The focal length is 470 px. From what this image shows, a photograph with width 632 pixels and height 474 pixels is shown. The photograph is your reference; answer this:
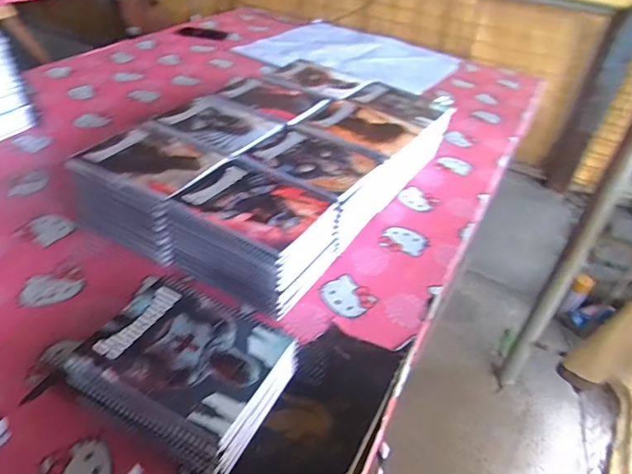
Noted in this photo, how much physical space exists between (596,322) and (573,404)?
0.480m

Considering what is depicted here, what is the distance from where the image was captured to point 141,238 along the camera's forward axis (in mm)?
738

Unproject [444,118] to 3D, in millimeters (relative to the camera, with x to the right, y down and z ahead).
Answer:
(290, -266, 1057)

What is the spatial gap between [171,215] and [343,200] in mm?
259

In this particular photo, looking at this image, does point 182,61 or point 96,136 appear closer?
point 96,136

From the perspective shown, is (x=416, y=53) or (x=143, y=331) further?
(x=416, y=53)

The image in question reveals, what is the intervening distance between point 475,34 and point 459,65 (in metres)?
0.299

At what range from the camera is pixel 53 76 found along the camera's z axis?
126.4cm

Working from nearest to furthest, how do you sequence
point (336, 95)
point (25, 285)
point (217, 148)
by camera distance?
point (25, 285) < point (217, 148) < point (336, 95)

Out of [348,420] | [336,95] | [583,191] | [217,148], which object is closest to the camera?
[348,420]

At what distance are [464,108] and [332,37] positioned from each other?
0.565 m

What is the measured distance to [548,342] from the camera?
1.912 metres

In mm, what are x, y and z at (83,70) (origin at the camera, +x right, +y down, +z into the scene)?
(-649, -465, 1320)

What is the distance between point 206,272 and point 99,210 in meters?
0.208

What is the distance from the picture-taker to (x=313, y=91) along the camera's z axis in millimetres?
1040

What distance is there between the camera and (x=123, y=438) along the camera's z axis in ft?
1.753

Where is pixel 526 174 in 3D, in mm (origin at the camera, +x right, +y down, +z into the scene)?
(947, -284, 2111)

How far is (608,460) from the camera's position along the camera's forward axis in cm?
149.7

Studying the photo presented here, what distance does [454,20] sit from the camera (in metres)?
1.810

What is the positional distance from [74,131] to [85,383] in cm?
74.7

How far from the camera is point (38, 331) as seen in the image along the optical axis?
0.639 m

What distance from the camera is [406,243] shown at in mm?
856

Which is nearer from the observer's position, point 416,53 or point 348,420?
point 348,420
